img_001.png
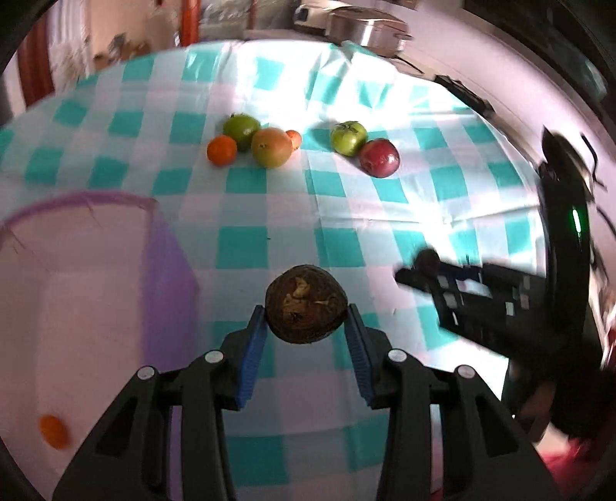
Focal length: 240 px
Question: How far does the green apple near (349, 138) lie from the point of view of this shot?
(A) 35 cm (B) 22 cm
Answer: A

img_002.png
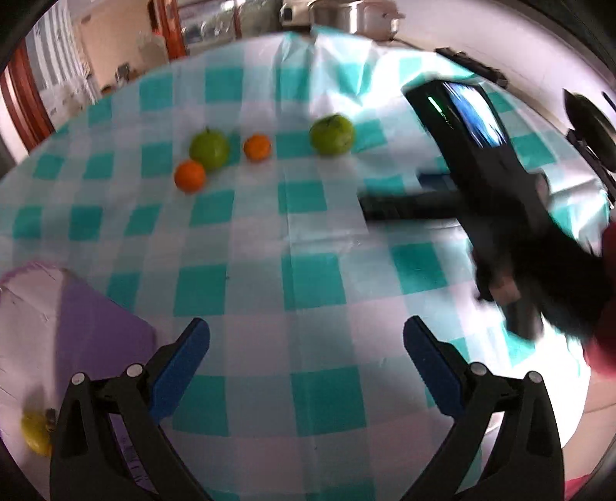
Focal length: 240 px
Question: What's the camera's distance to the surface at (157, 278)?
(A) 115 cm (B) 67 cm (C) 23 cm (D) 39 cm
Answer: C

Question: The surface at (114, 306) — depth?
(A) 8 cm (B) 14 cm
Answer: B

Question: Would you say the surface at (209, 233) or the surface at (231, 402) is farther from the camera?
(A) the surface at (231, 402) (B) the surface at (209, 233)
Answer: B

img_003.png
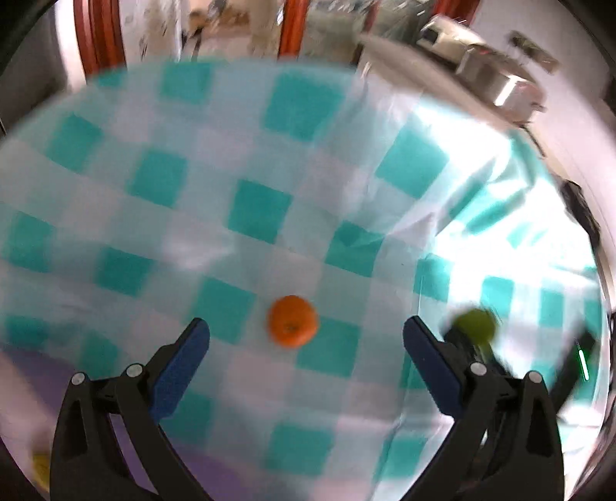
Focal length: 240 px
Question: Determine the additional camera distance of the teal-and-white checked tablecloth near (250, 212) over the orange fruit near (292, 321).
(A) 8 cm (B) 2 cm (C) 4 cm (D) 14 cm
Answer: C

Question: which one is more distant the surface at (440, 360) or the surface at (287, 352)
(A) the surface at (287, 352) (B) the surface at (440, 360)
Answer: A

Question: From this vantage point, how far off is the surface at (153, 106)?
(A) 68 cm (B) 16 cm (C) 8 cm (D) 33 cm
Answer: B

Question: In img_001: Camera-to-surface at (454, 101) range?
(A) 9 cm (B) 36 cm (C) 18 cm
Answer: B

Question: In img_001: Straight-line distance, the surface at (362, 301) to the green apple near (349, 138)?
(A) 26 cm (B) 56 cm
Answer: A

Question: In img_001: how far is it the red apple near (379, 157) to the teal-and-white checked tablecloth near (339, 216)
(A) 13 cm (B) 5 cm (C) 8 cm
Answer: A

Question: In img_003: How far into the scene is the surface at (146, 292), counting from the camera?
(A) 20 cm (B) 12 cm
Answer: A

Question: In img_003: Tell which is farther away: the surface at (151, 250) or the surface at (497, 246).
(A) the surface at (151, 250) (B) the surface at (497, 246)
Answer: B

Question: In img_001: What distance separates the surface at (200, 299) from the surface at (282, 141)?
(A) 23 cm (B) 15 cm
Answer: A

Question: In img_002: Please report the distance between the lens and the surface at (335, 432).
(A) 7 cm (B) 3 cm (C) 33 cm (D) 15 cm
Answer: D

